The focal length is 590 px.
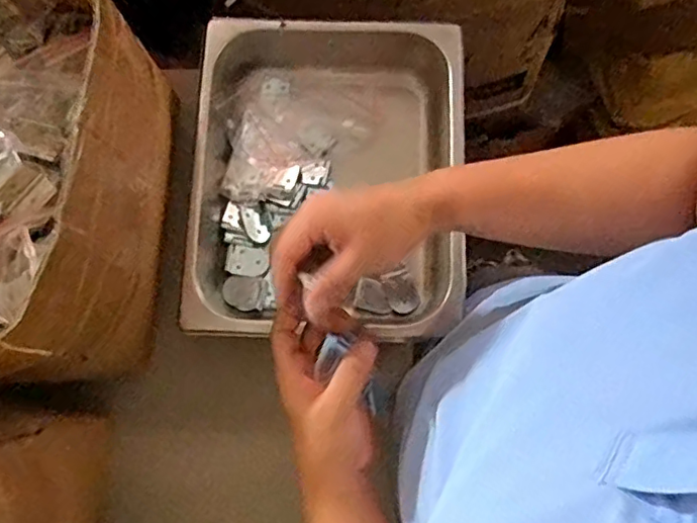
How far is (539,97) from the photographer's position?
36.99 inches

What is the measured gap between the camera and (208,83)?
59.7 cm

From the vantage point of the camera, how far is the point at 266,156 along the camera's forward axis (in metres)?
0.614

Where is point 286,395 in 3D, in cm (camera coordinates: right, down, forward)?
(-4.5, 9.6, 42.1)

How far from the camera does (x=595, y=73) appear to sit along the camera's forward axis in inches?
38.79

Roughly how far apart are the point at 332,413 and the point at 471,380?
9.7cm

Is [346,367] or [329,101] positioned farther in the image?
[329,101]

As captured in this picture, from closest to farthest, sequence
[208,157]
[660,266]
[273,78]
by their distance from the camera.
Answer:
1. [660,266]
2. [208,157]
3. [273,78]

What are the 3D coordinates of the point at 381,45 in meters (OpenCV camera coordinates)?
(0.034, -0.225, 0.614)

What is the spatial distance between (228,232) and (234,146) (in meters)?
0.092

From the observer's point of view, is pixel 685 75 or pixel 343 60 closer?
pixel 343 60

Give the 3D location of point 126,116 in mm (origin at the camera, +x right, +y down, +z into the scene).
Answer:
(-174, -113, 459)

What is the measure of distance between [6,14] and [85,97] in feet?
0.596

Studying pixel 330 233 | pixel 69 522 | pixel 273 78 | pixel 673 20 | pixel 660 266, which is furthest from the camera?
pixel 673 20

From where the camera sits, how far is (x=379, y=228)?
0.404 meters

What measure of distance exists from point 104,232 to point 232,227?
0.187 meters

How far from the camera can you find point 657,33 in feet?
2.956

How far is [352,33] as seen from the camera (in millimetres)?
614

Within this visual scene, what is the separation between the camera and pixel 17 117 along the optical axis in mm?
454

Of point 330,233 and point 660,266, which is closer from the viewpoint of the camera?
point 660,266

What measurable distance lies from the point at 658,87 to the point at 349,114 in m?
0.629

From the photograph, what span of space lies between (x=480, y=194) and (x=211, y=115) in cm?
31.0

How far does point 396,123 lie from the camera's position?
0.635 meters
